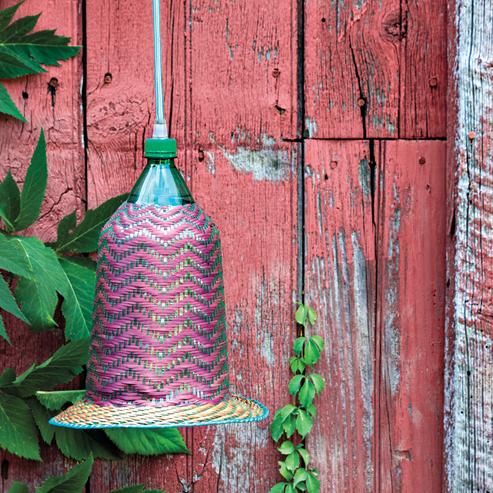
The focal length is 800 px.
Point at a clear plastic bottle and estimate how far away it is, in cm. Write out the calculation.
Pixel: (160, 177)
Endpoints: (160, 139), (160, 205)
Size in the image = 205 - 139 = 66 px
Real size: about 6.2 cm
Distance = focal length * real size / size in the image = 800 * 6.2 / 66 = 75.2 cm
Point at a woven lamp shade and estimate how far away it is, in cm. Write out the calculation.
Pixel: (158, 325)
Endpoints: (156, 426), (161, 205)
Size in the image = sqrt((161 - 156)^2 + (426 - 205)^2) = 221 px
Real size: about 20.1 cm
Distance = focal length * real size / size in the image = 800 * 20.1 / 221 = 72.8 cm
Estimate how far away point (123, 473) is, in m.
0.968
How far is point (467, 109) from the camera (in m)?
0.911
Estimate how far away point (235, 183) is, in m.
0.958
